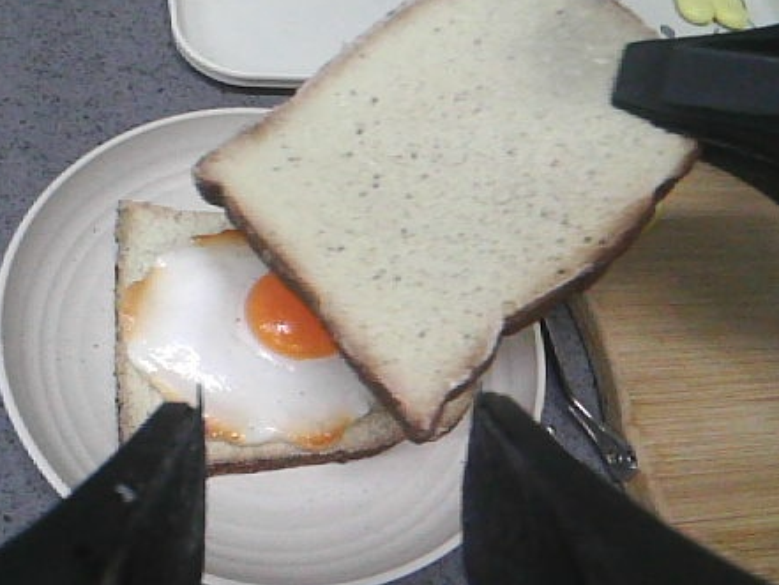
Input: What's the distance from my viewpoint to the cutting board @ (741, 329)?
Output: ~372 mm
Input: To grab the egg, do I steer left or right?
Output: Left
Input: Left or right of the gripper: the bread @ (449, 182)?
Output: Right
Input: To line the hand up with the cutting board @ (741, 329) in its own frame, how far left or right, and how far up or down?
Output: Right: 177 mm, down: 88 mm
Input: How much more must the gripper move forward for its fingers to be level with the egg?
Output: ~180 mm
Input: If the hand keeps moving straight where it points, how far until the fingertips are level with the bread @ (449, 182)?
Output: ~159 mm
